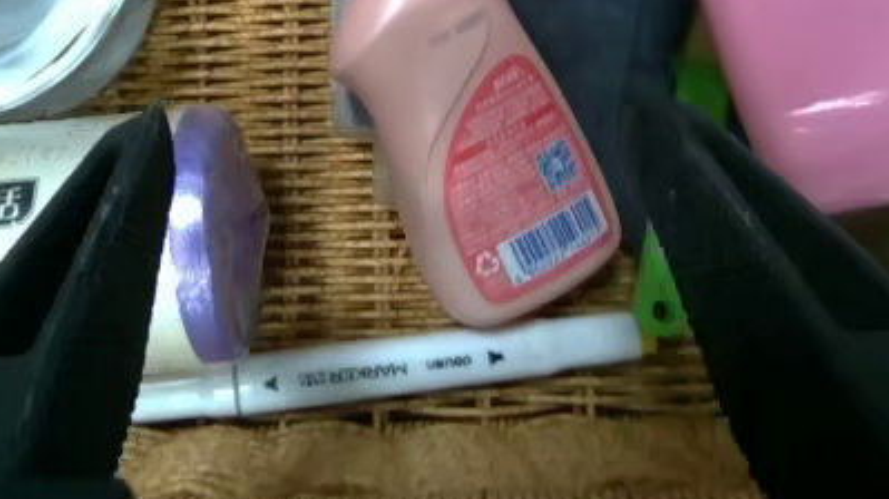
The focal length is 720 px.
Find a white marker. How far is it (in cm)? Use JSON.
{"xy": [408, 364], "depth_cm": 19.3}
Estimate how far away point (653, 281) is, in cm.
18.5
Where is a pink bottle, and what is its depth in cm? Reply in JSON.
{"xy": [497, 179], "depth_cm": 17.8}
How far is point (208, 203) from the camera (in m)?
0.154
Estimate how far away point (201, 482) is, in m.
0.164
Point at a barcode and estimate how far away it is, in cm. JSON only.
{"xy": [542, 248], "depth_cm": 18.0}
